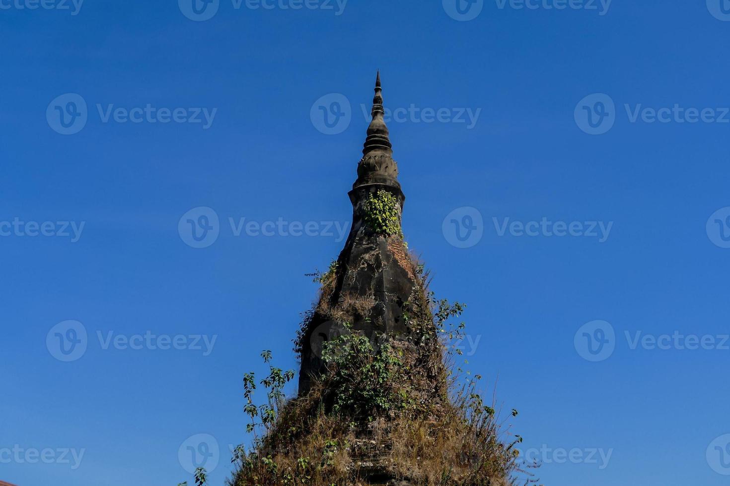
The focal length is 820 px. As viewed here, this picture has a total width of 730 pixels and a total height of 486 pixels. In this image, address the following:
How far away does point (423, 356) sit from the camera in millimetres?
13602

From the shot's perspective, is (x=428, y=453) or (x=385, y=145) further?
(x=385, y=145)

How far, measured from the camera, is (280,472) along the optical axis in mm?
12125

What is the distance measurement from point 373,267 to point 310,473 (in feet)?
12.9

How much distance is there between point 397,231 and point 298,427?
408 centimetres

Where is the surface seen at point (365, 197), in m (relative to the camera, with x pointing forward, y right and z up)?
(15.10, 0.00, 0.85)

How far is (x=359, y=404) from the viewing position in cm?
1288

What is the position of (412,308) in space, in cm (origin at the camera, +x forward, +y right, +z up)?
(1403, 82, -112)

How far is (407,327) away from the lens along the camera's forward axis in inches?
544

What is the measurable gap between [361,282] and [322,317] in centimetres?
91

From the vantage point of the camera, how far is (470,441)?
12570mm

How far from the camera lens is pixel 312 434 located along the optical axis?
12617 mm

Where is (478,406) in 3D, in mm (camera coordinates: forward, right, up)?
(13125, 1824, -2631)

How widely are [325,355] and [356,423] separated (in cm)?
132

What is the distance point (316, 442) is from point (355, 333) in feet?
6.88

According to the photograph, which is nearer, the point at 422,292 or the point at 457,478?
the point at 457,478

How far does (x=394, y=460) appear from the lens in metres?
12.0

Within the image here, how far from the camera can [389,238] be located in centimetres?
1478

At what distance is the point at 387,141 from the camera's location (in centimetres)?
1580

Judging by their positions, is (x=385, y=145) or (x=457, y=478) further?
(x=385, y=145)

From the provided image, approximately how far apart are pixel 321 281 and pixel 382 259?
4.16 ft
